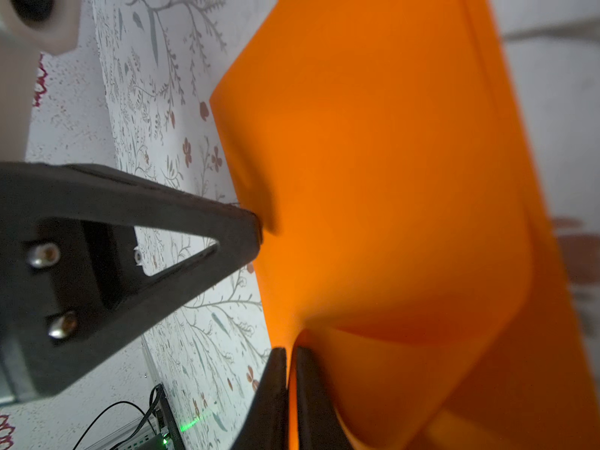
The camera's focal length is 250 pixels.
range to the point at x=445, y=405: 0.061 metres
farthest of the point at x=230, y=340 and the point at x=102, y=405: The point at x=102, y=405
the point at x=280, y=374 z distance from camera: 0.080 metres
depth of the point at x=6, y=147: 0.093 metres
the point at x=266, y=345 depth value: 0.122 metres
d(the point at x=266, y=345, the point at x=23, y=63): 0.143 metres
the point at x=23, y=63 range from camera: 0.087 metres
